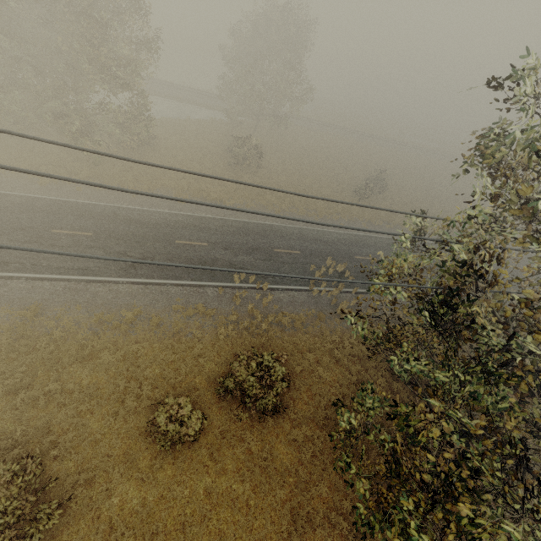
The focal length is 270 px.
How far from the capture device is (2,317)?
13.2m

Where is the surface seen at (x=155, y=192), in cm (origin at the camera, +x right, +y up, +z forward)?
(-982, 665, 2302)

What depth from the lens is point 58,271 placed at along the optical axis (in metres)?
15.4

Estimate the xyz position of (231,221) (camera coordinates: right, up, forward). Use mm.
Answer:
(-3304, 4156, 22734)

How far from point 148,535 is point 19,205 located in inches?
793

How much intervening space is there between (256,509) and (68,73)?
97.9ft

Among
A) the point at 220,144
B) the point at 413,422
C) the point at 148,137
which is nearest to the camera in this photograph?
the point at 413,422

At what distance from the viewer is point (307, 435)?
43.3ft

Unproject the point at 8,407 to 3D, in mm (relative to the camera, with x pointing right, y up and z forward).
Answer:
(-10647, -5556, 11008)

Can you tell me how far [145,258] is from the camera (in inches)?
693

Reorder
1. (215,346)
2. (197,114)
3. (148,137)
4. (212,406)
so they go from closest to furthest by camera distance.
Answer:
1. (212,406)
2. (215,346)
3. (148,137)
4. (197,114)

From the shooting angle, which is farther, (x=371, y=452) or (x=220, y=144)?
(x=220, y=144)

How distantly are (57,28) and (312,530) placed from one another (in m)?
31.6

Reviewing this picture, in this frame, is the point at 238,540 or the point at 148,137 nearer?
the point at 238,540

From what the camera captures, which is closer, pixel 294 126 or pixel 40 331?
pixel 40 331

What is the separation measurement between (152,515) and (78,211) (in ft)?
59.9

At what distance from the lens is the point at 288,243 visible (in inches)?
885

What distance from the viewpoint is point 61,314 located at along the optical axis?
14039mm

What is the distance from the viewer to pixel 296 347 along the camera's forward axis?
53.4ft
